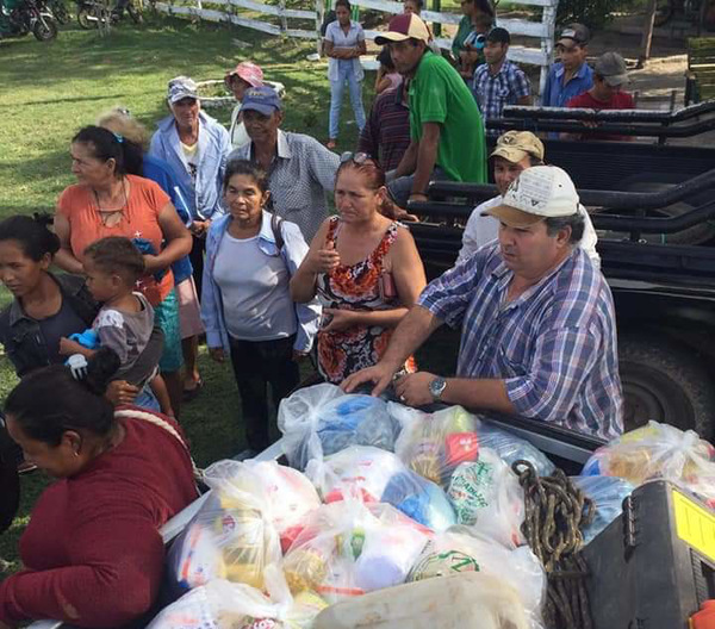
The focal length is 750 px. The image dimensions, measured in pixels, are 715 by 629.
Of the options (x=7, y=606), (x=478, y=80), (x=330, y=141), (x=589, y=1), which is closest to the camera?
(x=7, y=606)

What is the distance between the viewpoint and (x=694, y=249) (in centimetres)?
330

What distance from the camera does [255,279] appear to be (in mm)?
3619

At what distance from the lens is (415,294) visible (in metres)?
3.22

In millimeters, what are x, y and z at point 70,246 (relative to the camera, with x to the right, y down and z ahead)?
(-1476, -353, 3887)

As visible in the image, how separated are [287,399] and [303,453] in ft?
0.82

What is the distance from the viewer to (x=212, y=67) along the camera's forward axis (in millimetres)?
15133

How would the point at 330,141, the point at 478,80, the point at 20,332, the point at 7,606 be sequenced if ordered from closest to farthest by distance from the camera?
1. the point at 7,606
2. the point at 20,332
3. the point at 478,80
4. the point at 330,141

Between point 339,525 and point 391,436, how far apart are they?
556 millimetres

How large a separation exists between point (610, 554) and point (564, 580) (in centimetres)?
13

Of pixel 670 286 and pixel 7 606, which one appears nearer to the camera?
pixel 7 606

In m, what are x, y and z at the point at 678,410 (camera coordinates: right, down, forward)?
(1.58, 0.47, 3.72)

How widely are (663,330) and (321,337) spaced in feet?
5.34

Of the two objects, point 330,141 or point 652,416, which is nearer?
point 652,416

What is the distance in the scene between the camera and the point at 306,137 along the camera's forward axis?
429 cm

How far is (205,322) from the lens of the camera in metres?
3.87

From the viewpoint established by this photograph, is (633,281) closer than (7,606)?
No

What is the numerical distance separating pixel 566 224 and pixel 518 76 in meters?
4.25

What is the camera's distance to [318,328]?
12.1 ft

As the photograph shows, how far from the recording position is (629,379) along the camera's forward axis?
370 centimetres

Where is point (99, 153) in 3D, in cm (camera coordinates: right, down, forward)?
(-126, -79, 370)

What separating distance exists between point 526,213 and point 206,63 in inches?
569

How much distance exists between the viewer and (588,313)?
7.89 ft
